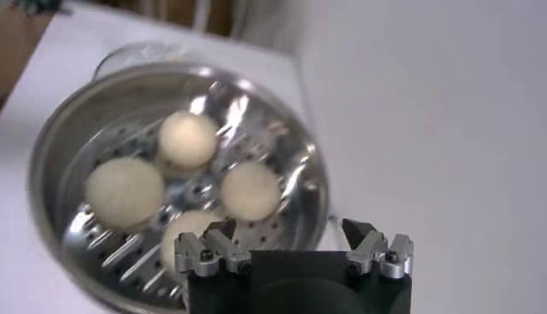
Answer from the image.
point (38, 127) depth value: 18.7in
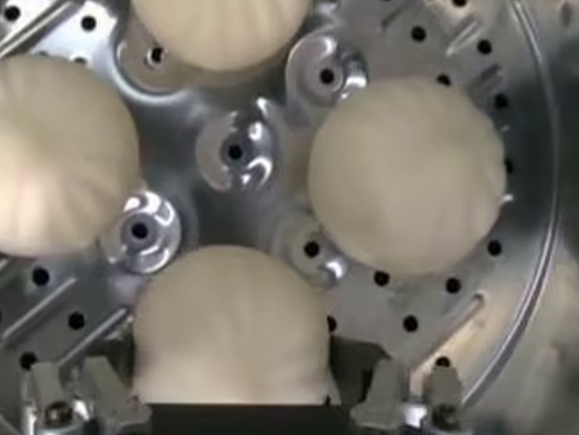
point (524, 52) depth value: 10.4in
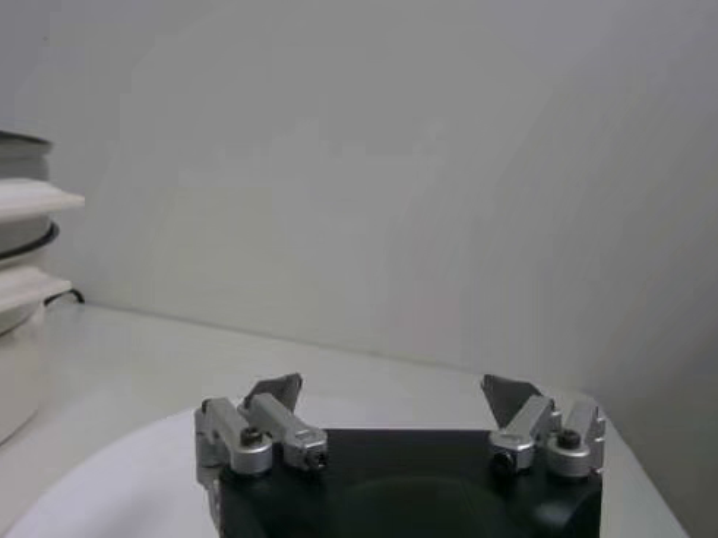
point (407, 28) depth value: 20.1in
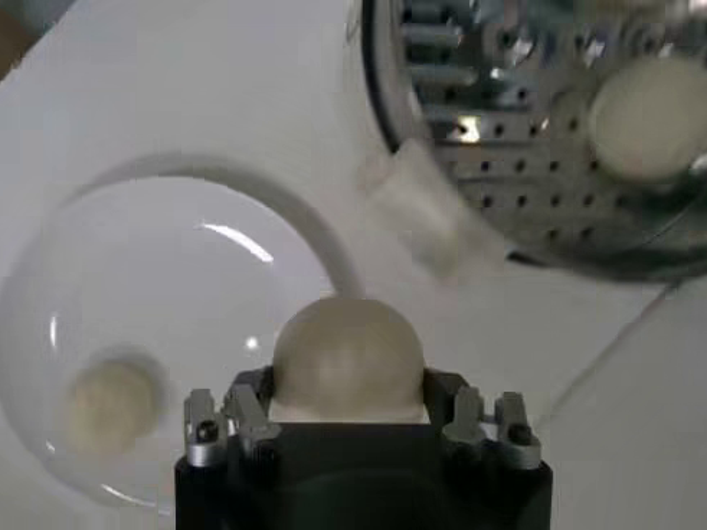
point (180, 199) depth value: 16.1in
